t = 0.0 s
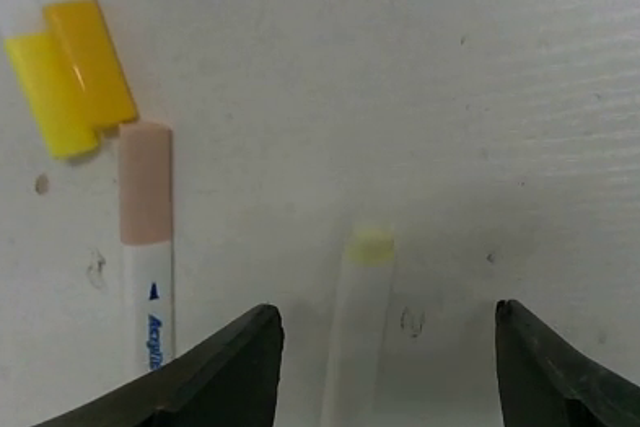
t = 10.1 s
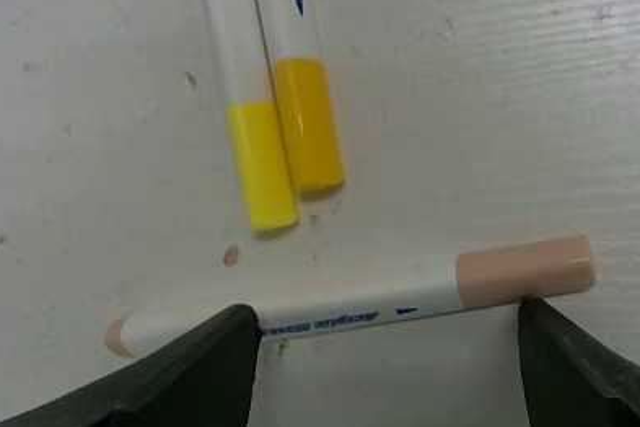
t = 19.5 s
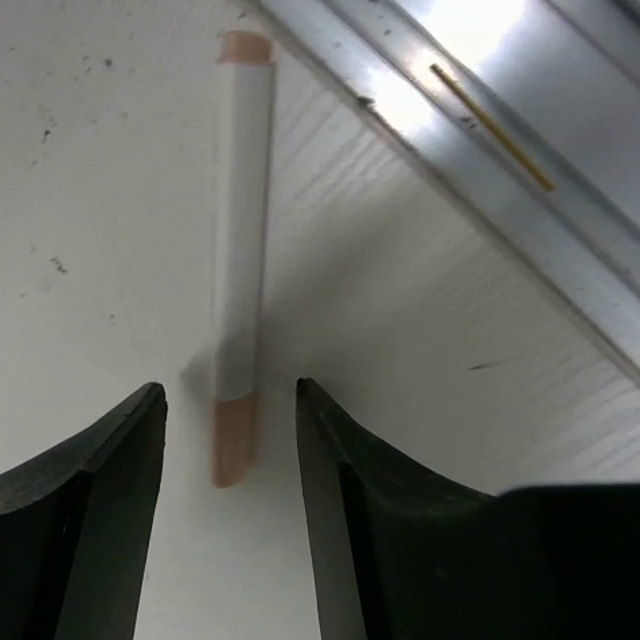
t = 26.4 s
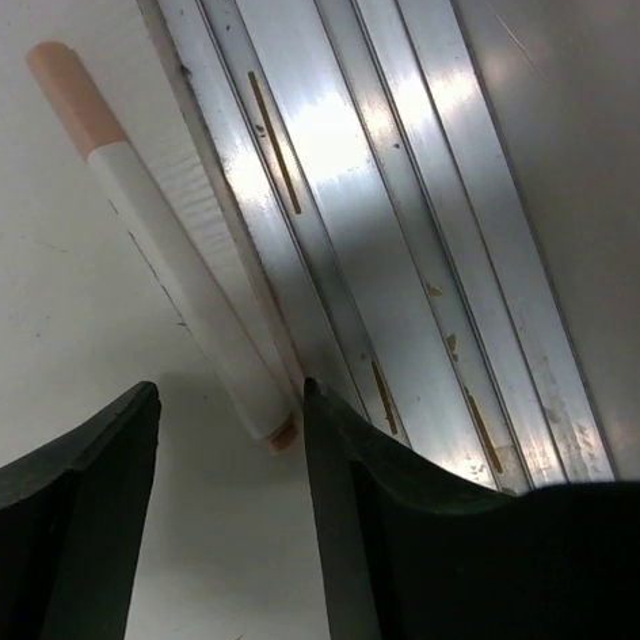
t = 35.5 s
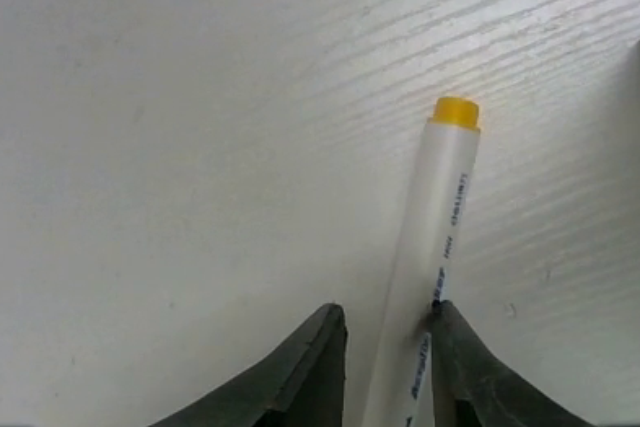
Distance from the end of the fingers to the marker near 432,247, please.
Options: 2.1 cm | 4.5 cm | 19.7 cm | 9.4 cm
2.1 cm

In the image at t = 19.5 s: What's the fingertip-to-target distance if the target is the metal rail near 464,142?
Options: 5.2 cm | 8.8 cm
8.8 cm

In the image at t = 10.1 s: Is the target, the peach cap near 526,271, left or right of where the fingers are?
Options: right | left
right

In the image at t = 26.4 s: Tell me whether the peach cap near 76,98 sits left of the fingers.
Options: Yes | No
Yes

